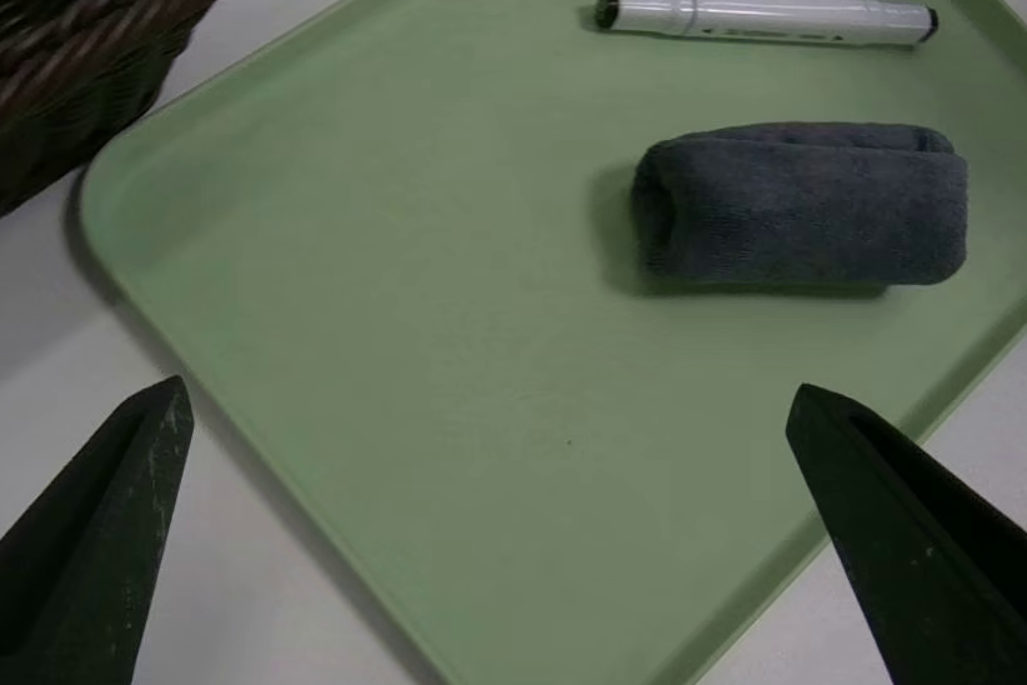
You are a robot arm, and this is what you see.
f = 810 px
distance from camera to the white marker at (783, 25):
33.0 cm.
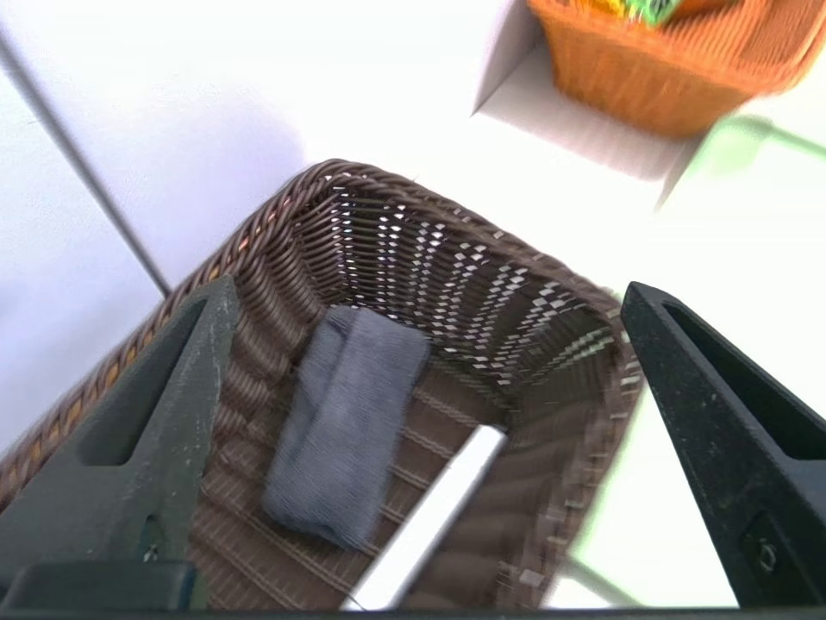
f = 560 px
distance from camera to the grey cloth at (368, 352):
28.1 cm.
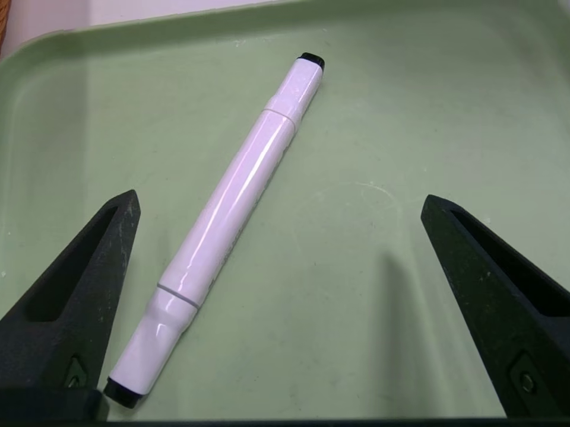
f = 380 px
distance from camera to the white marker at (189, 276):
12.9 cm.
